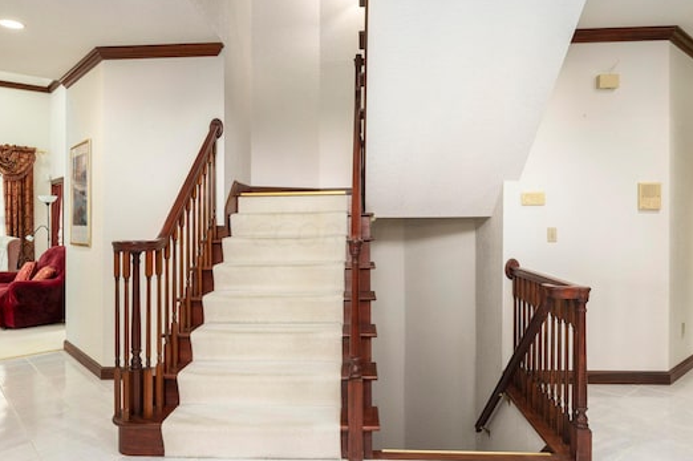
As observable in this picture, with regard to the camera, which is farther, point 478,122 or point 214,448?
point 478,122

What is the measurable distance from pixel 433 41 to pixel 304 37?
3016 millimetres

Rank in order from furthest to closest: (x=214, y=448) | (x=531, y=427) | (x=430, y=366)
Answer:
(x=430, y=366)
(x=531, y=427)
(x=214, y=448)

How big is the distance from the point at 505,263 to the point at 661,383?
1610 millimetres

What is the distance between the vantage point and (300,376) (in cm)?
271

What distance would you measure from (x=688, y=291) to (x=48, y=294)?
22.8 feet

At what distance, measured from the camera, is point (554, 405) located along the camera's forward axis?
284cm

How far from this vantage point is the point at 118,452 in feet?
8.16

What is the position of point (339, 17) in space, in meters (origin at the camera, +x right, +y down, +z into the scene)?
(-0.09, -2.47, 5.47)

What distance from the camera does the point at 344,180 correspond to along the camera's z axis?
548 centimetres

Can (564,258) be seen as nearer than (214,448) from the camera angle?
No

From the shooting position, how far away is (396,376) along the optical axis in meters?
5.13

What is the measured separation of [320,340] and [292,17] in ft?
13.0

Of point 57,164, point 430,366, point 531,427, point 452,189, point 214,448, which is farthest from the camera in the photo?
point 57,164

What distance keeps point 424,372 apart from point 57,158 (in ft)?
24.3

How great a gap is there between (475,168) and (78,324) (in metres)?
3.84

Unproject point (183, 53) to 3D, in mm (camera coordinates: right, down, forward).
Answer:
(-1338, -1450, 3835)

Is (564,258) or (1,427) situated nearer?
(1,427)

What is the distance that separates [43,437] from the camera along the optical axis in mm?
2677

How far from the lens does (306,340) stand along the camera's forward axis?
9.61ft

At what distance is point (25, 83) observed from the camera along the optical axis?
26.8 feet

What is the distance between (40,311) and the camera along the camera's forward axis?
5.75 meters

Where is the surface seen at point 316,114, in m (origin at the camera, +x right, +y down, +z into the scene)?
(-0.35, -1.34, 5.47)
